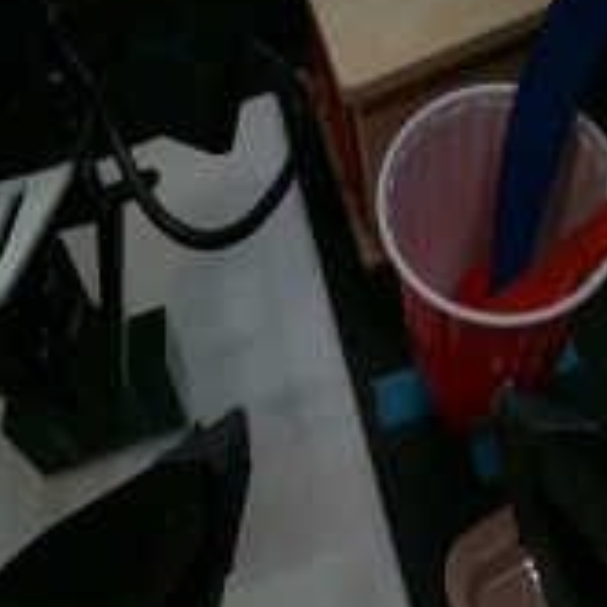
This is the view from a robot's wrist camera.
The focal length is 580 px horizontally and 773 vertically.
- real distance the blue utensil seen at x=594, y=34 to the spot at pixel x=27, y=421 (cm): 29
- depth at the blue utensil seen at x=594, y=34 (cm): 22
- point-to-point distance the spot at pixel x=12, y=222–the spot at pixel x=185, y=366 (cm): 13
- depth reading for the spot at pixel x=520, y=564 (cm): 27
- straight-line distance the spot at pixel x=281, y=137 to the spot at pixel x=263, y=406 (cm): 17
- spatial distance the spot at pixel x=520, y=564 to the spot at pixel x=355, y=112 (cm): 19
